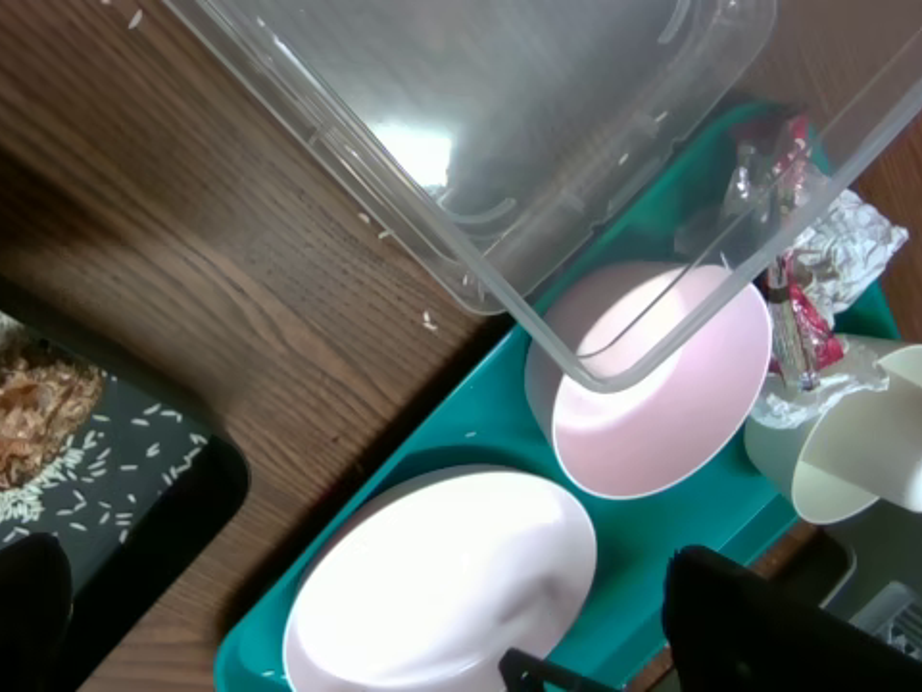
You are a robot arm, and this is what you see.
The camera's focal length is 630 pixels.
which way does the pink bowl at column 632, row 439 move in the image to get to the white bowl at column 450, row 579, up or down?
Down

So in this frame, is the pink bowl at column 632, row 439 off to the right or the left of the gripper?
Right

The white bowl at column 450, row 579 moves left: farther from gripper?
No

